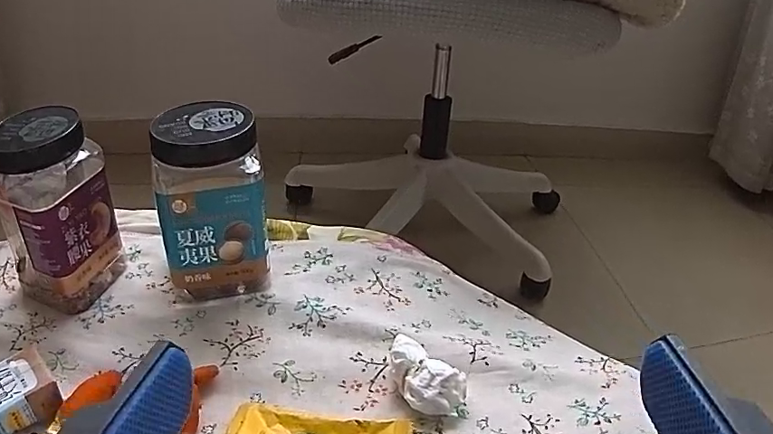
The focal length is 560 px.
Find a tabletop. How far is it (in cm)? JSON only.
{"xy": [519, 390], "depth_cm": 42.0}
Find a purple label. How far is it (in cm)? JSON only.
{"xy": [58, 209], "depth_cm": 39.1}
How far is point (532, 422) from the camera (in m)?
0.391
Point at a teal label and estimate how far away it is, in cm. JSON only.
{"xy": [210, 199], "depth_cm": 43.1}
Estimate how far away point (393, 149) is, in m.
1.438
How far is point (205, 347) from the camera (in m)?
0.422
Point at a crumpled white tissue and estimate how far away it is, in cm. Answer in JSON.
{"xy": [425, 375], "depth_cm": 39.1}
